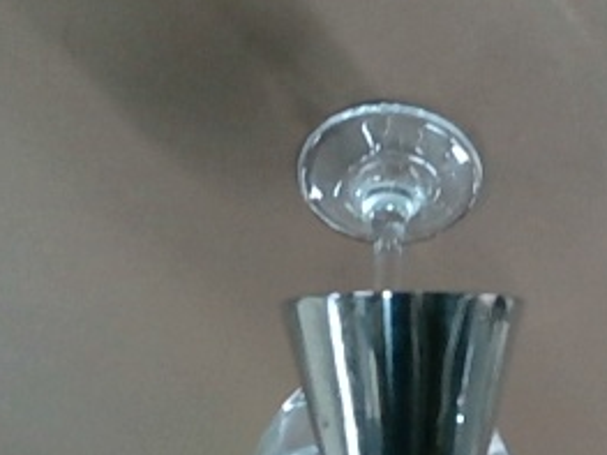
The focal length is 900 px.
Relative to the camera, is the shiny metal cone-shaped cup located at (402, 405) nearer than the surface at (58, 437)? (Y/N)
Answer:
Y
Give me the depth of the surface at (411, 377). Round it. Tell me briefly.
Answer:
From the viewpoint of this photo, the surface at (411, 377) is 13 cm away.
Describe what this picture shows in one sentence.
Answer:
A shiny, tapered metal object is in front of a clear stemmed glass, against a plain brownish surface.
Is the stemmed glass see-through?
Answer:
Yes, it's clear.
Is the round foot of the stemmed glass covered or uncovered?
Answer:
The round foot is uncovered.
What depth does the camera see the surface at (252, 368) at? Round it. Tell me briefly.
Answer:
From where the picture was taken, the surface at (252, 368) is about 44 cm away.
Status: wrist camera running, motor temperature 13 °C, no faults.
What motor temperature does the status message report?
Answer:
13 °C
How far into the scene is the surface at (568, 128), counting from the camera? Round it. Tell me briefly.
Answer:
Relative to the camera, the surface at (568, 128) sits at a depth of 32 cm.
